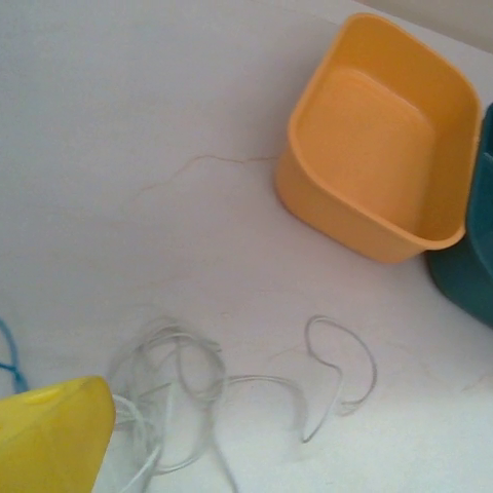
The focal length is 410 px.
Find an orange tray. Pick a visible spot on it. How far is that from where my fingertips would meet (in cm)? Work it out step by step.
Where the fingertips would meet: pixel (314, 396), depth ≈ 9.4 cm
Orange tray: pixel (374, 134), depth ≈ 41.7 cm
Ahead = object depth - fingertip depth = 41.7 - 9.4 = 32.3 cm
Right of the fingertips ≈ 6.7 cm
Down from the fingertips ≈ -15.0 cm
Total distance = √(ahead² + right² + down²) = √(32.3² + 6.7² + (-15.0)²) = 36.2 cm
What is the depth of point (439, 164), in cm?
41.4
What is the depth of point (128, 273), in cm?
26.3
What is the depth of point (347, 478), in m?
0.26
